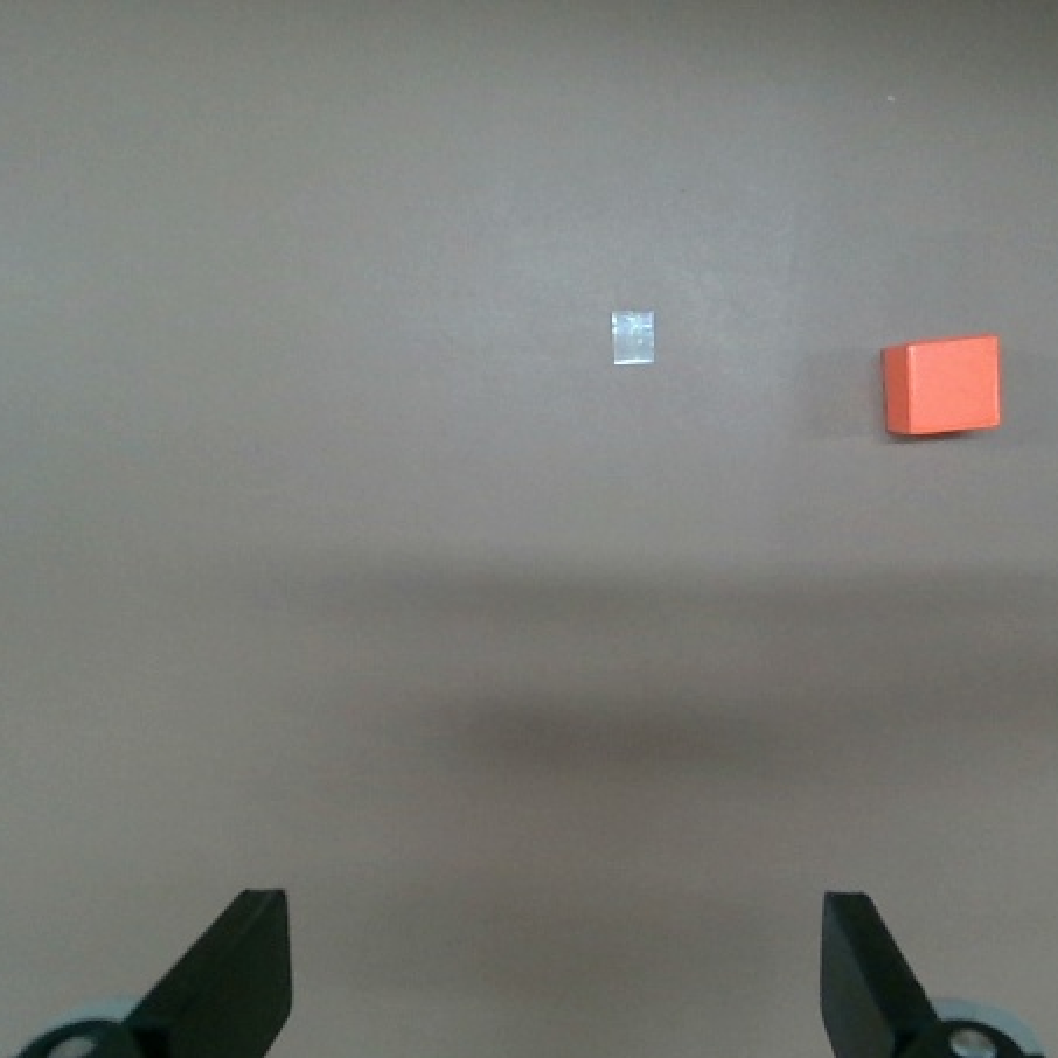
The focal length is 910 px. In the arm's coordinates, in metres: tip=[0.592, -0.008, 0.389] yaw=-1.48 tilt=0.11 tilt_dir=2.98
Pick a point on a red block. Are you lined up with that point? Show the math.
Red block: at (942, 384)
Where the gripper would land: (614, 550)
Offset right in the image ≈ 0.178 m
Offset up in the image ≈ 0.094 m
Image right, in the arm's axes = (cos(yaw), sin(yaw)) = (cos(-1.48), sin(-1.48)) = (0.091, -0.996)
Image up, in the arm's axes = (-sin(yaw), cos(yaw)) = (0.996, 0.091)
Move = offset right × image right + offset up × image up = 0.178 × (0.091, -0.996) + 0.094 × (0.996, 0.091) = (0.110, -0.169) m
New position = tip + move = (0.592, -0.008) + (0.110, -0.169) = (0.702, -0.177) m
Distance to move = √(0.110² + (-0.169)²) = 0.202 m
Lined up (within 0.02 m)? 0.202 ≥ 0.02, so no
